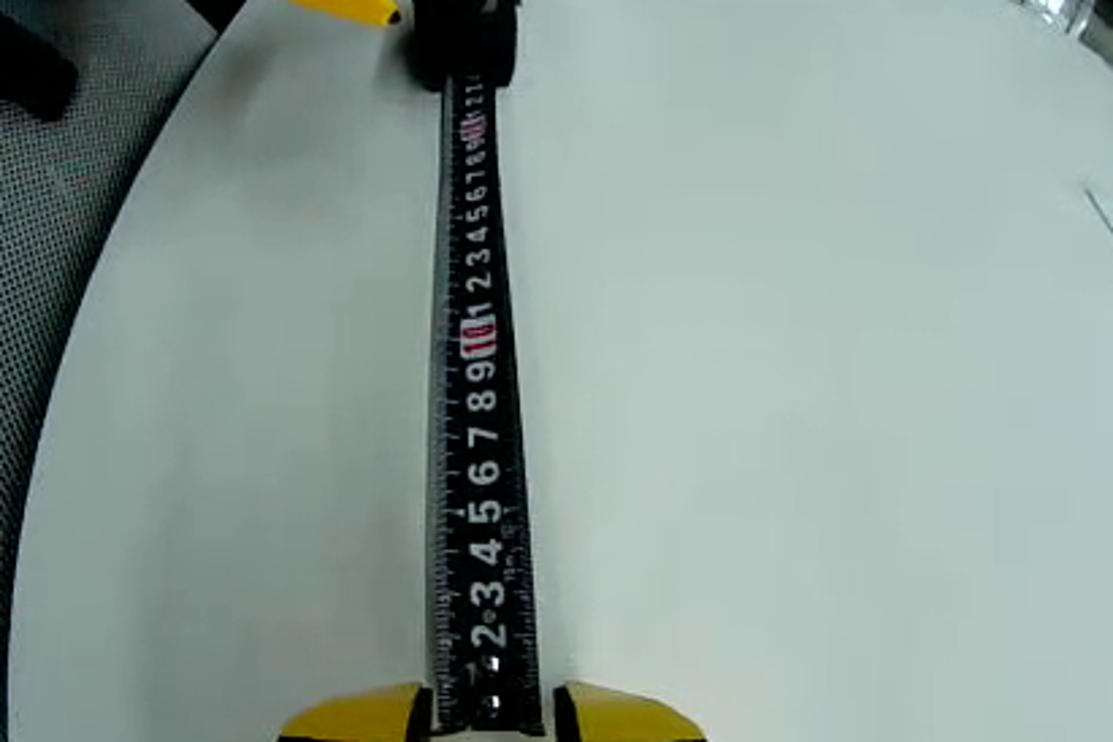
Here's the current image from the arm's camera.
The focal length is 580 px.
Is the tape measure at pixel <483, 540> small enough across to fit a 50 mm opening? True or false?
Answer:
true
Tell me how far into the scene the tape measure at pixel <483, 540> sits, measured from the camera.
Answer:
Estimated at 131 mm.
